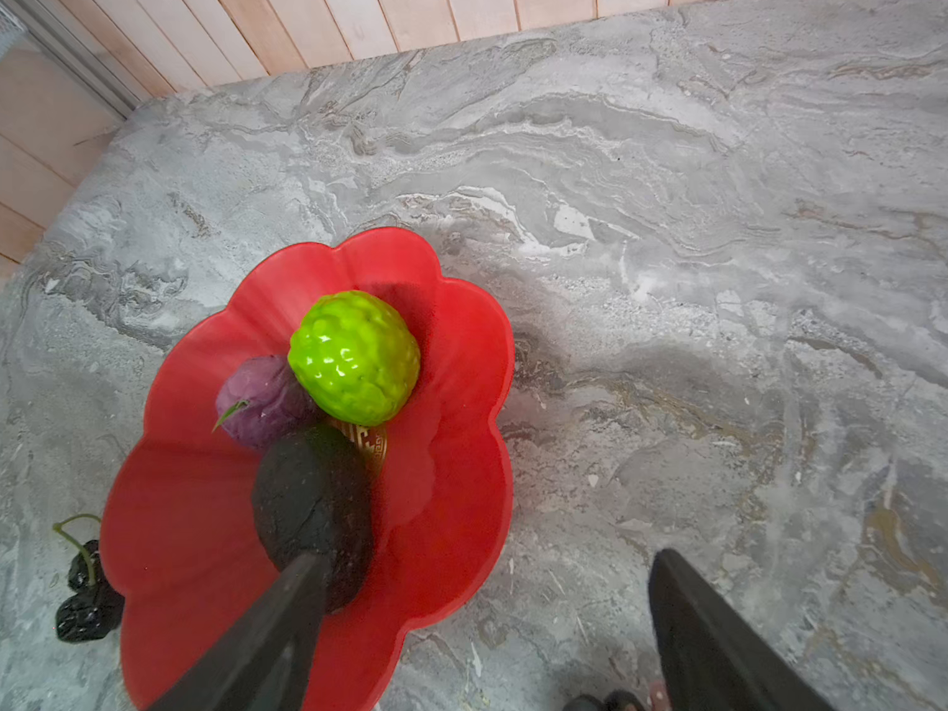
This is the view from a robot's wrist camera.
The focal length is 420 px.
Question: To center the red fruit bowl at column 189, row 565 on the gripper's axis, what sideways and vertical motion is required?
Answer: Go 165mm left and 129mm down.

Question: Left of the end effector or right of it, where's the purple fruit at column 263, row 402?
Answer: Looks like left.

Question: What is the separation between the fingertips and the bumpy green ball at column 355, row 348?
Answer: roughly 146mm

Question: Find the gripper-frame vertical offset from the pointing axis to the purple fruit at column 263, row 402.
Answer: You'd move 52mm down.

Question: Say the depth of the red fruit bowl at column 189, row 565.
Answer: Roughly 238mm.

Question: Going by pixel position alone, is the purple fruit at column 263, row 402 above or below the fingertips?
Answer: The purple fruit at column 263, row 402 appears above the fingertips in the photo.

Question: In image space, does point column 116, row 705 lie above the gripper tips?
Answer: No.

